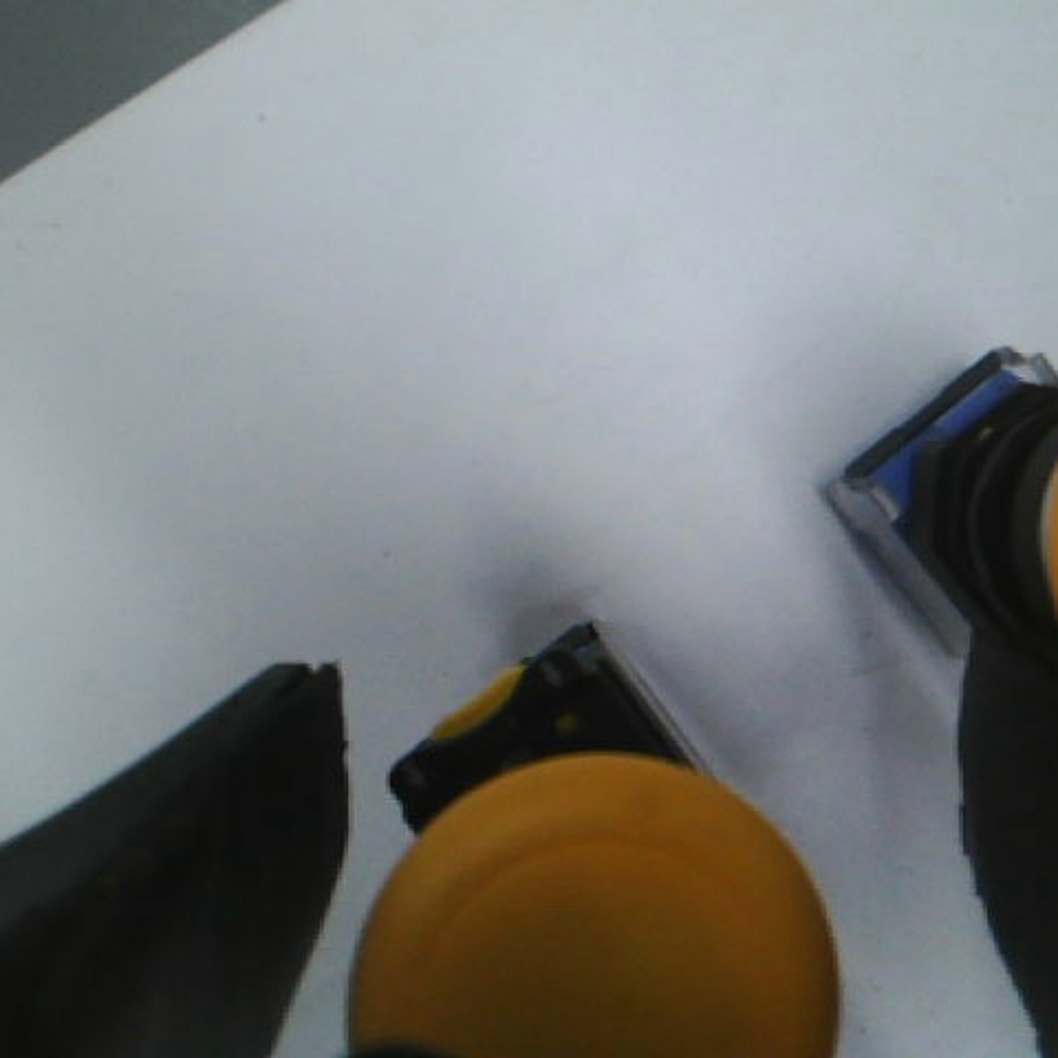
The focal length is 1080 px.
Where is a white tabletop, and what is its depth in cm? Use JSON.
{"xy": [497, 285], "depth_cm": 15.7}
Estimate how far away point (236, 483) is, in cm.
15.4
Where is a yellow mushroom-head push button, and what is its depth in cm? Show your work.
Pixel: (596, 904)
Edges: (375, 905), (823, 905)
Apparent size = 823 - 375 = 448 px
Physical size ~ 3.5 cm
Distance from the camera = focal length * physical size / apparent size = 1080 * 3.5 / 448 = 8.4 cm
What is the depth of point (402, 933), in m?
0.082
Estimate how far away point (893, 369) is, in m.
0.162
